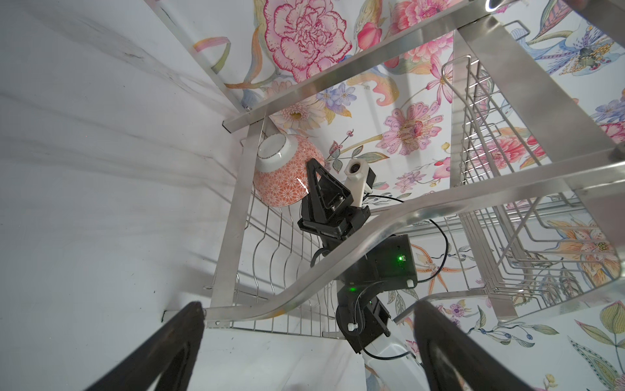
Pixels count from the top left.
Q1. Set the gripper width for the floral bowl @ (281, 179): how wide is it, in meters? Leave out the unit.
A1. 0.076

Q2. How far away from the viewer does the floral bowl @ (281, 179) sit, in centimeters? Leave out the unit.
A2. 29.0

